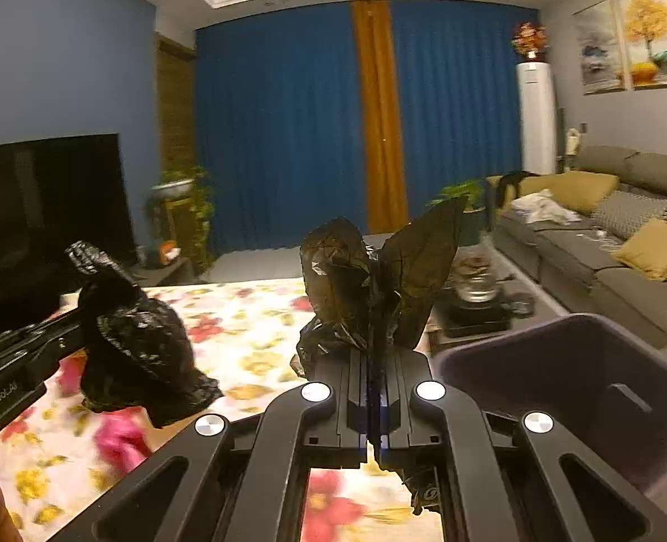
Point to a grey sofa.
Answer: [660, 301]
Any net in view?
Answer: no
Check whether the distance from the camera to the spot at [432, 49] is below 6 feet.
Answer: no
